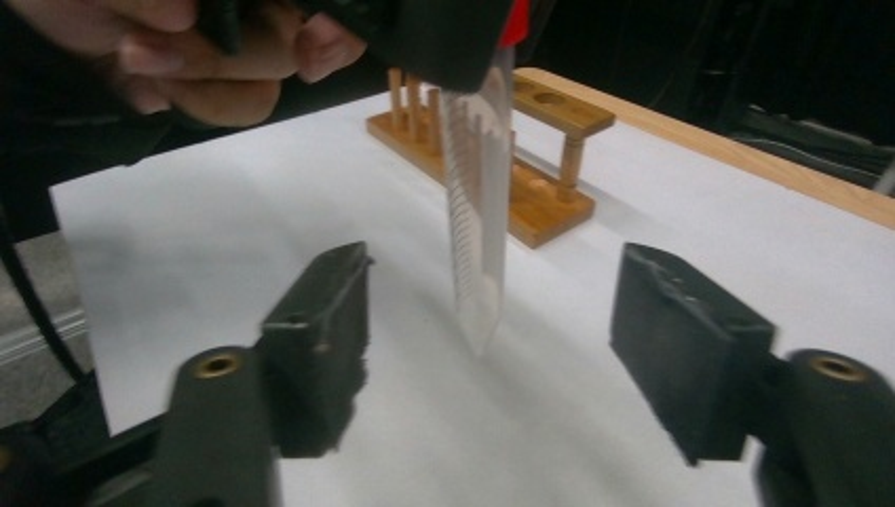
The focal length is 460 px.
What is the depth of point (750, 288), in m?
0.301
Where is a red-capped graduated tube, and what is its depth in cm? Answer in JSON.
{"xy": [475, 132], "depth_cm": 10.9}
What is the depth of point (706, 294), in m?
0.078
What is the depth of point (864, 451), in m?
0.050
